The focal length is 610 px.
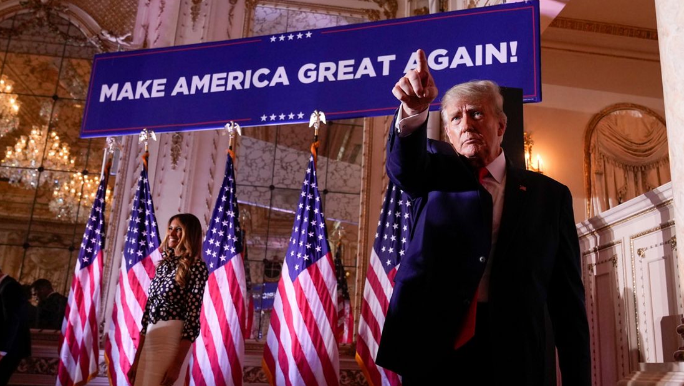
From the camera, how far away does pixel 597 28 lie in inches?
244

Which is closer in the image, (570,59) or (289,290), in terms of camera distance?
(289,290)

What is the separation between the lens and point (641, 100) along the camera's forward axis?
618 cm

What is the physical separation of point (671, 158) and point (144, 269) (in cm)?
336

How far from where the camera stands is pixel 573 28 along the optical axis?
616 cm

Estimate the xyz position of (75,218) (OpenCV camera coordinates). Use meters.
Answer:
(-2.36, 0.23, 5.32)

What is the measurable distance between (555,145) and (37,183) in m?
4.85

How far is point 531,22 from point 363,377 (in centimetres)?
301

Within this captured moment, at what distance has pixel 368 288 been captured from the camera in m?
3.90

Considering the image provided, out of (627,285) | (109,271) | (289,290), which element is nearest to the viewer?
(627,285)

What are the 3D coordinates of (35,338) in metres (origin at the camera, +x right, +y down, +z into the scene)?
(-2.46, 1.17, 4.81)

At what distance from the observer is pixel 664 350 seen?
7.89 feet

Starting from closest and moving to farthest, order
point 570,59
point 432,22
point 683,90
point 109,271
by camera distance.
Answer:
point 683,90 → point 432,22 → point 109,271 → point 570,59

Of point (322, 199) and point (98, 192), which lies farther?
point (322, 199)

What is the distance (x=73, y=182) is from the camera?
5400 mm

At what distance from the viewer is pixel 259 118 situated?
3548 millimetres

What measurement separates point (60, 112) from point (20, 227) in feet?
3.65

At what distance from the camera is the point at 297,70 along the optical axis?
357 cm

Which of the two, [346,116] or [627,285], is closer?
[627,285]

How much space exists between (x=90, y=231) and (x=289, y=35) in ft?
7.14

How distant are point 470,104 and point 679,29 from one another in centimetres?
129

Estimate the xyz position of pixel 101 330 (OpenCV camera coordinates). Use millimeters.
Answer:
(-1932, 1103, 4822)

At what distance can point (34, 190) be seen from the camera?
538cm
